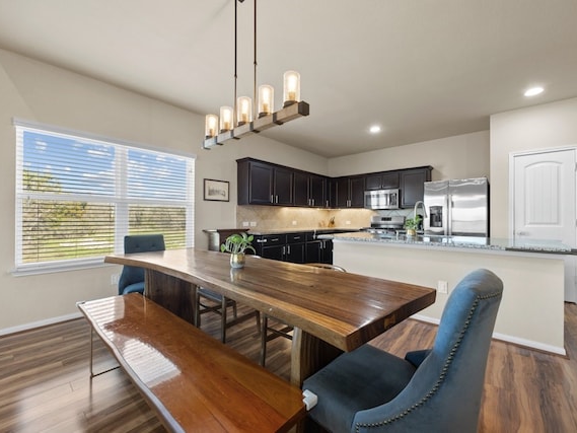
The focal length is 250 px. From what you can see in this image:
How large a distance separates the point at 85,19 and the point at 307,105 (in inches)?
81.9

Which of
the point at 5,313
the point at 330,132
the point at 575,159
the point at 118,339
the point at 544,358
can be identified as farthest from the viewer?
the point at 330,132

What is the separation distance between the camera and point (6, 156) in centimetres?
271

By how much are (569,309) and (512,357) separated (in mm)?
2007

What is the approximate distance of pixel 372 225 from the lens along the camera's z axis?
591 cm

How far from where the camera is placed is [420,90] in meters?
3.18

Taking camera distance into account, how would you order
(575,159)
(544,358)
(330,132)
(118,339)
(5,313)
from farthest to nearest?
(330,132) → (575,159) → (5,313) → (544,358) → (118,339)

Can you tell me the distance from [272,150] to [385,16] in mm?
3497

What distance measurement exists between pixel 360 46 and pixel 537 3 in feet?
4.41

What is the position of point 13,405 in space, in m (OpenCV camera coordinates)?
(-1.75, 1.21, 1.73)

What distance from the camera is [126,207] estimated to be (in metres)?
3.46

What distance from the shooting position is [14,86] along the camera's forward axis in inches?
108

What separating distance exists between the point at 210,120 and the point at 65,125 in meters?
1.83

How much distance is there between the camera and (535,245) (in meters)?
2.11

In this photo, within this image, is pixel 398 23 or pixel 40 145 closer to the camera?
pixel 398 23

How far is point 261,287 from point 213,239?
2902mm

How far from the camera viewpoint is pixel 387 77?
2914 mm

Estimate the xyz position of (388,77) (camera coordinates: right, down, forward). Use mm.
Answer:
(1191, -1631, 2913)

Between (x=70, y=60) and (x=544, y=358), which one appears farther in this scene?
(x=70, y=60)

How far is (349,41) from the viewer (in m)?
2.33

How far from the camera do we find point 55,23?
2284 mm

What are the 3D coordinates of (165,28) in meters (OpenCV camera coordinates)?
(-1.06, -1.64, 2.28)

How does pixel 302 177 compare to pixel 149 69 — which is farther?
pixel 302 177
